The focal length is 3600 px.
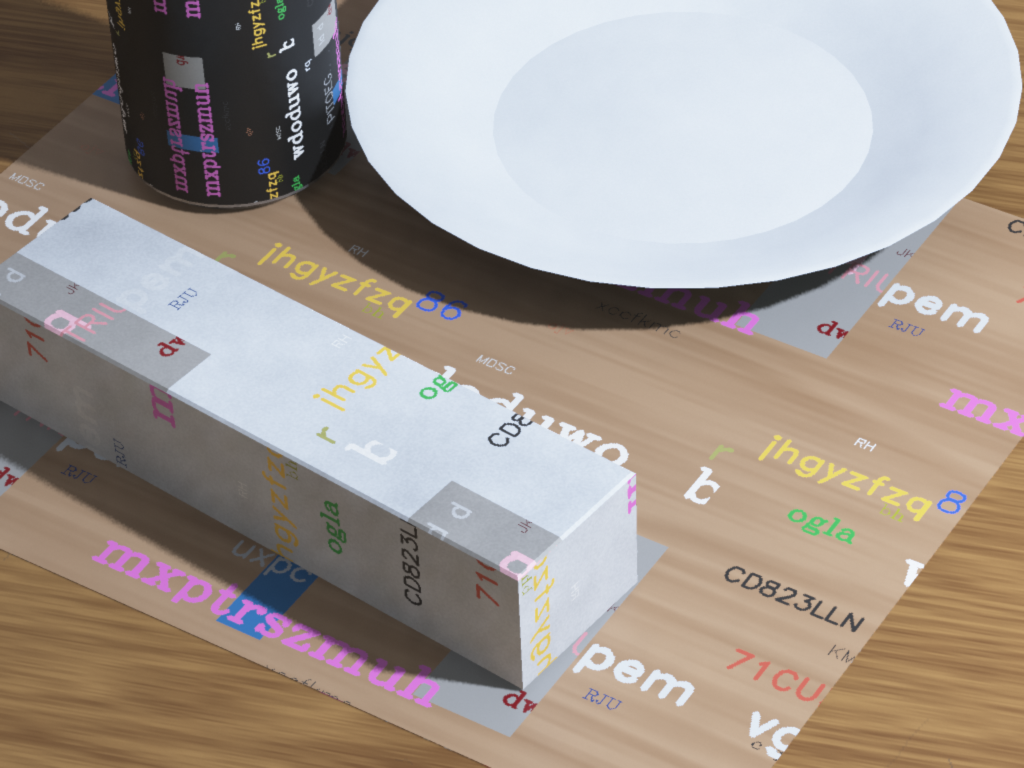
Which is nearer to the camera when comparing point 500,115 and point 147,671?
point 147,671

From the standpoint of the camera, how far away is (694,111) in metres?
1.08

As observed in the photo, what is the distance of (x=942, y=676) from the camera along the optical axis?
2.977 feet

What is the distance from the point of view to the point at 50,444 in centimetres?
98.3

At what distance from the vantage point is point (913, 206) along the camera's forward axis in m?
1.02

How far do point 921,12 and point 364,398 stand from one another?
256 millimetres

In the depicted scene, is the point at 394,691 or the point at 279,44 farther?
the point at 279,44

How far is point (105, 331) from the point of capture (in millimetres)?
956

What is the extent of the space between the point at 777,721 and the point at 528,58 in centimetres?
28.1

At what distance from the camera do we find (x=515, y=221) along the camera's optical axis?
1032 mm

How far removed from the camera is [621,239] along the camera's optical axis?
3.390 feet

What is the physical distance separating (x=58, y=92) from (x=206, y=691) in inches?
10.29

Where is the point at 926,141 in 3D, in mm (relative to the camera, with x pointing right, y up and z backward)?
(121, 71, -1052)

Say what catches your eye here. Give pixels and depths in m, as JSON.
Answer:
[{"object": "plate", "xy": [683, 127], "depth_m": 1.073}]

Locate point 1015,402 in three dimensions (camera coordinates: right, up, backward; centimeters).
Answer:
(13.7, -0.5, -98.3)

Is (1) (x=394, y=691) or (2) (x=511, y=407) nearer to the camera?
(1) (x=394, y=691)

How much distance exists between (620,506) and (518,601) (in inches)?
1.63

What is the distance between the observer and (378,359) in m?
0.94
